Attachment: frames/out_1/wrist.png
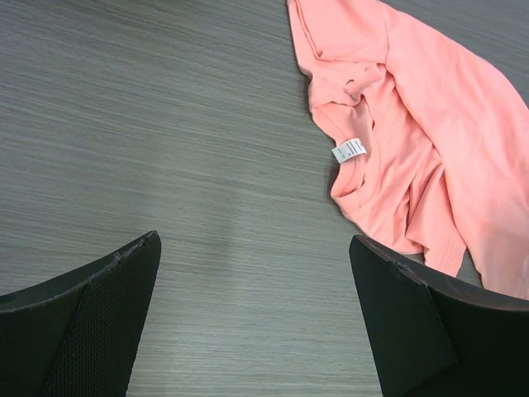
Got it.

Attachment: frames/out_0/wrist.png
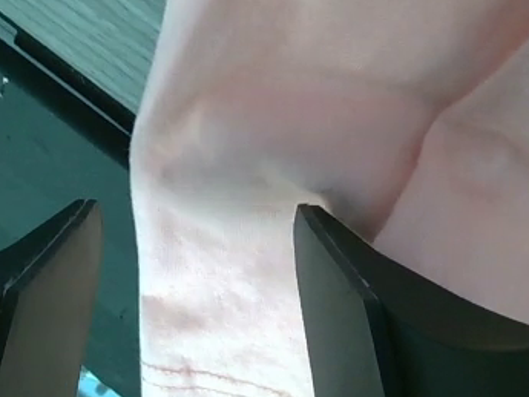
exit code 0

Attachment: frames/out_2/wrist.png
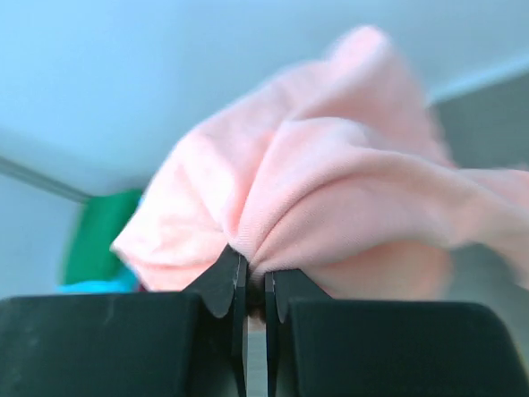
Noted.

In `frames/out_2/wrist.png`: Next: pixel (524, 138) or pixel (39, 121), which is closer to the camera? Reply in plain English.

For pixel (524, 138) versus pixel (39, 121), closer to the camera is pixel (524, 138).

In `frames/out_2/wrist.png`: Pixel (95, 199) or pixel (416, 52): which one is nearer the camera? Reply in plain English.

Looking at pixel (95, 199) and pixel (416, 52), what sits nearer the lens is pixel (416, 52).

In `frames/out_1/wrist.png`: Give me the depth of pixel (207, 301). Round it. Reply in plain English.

The distance between the lens and pixel (207, 301) is 13 inches.

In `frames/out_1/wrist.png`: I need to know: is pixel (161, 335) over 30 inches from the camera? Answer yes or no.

no

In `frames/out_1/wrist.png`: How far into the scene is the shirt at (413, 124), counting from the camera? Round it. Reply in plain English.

The camera is separated from the shirt at (413, 124) by 17 inches.

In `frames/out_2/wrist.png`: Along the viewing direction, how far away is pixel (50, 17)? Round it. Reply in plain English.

The depth of pixel (50, 17) is 20 inches.

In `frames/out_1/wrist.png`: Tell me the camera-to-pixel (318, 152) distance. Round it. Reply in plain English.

Pixel (318, 152) is at a depth of 15 inches.

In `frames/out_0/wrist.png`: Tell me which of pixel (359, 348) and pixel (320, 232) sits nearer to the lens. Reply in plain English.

Between pixel (359, 348) and pixel (320, 232), the one that comes first in depth is pixel (359, 348).

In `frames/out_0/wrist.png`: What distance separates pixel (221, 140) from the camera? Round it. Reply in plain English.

Pixel (221, 140) sits 6 inches from the camera.

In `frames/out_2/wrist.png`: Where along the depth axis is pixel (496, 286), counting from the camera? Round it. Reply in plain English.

Pixel (496, 286) is at a depth of 19 inches.

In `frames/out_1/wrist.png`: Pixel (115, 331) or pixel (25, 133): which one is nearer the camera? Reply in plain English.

Between pixel (115, 331) and pixel (25, 133), the one more in the foreground is pixel (115, 331).

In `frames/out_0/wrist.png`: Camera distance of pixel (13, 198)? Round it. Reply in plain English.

The camera sees pixel (13, 198) at a depth of 8 inches.

